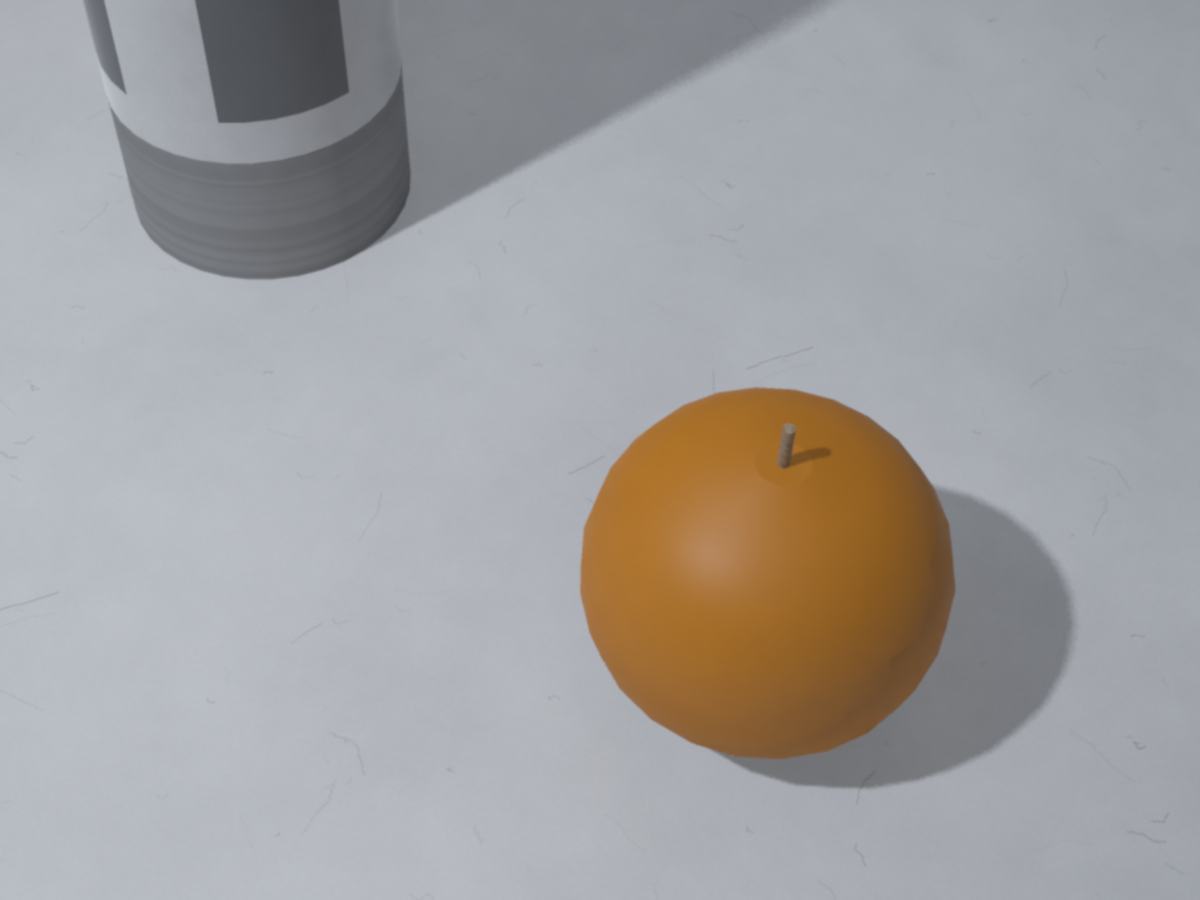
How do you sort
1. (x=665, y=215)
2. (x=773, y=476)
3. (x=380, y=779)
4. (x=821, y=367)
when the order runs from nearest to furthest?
(x=773, y=476) → (x=380, y=779) → (x=821, y=367) → (x=665, y=215)

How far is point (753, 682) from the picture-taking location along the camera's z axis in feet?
1.04

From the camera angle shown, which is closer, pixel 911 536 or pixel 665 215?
pixel 911 536

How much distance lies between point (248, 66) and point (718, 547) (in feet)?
0.56

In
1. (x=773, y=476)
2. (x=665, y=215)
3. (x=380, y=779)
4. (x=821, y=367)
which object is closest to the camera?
(x=773, y=476)

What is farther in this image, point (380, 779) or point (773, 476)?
point (380, 779)

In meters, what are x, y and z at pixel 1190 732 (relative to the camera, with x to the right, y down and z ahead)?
(0.128, 0.061, 0.369)

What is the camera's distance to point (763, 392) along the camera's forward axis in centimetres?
34.3

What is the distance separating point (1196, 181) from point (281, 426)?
0.27 m

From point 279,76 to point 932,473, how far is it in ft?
0.60

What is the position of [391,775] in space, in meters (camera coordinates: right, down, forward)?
(-0.044, 0.068, 0.358)

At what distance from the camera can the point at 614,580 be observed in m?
0.33

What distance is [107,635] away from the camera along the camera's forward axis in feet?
1.24

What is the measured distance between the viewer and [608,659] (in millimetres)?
339

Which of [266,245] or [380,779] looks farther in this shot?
[266,245]

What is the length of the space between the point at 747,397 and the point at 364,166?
147mm

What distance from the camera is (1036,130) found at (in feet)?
1.63

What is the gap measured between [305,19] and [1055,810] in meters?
0.24

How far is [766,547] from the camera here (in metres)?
0.32

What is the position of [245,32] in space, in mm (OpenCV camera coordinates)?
(-81, -95, 390)

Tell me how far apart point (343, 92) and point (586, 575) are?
14.8 centimetres

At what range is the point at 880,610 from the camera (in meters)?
0.32

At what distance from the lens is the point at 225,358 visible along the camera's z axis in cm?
43.2
